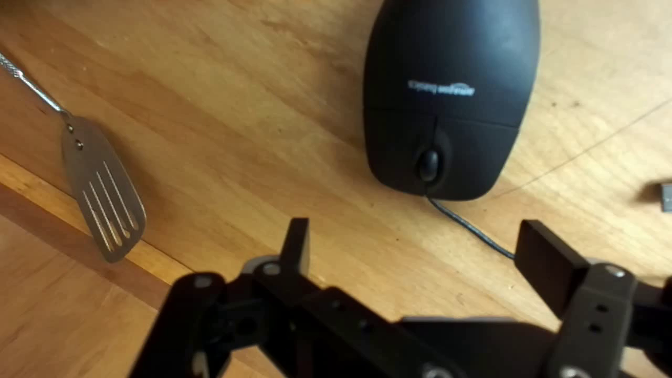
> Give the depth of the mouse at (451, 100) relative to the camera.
132 mm
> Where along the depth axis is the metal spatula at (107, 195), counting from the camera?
238 mm
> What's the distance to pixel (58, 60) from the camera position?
219 mm
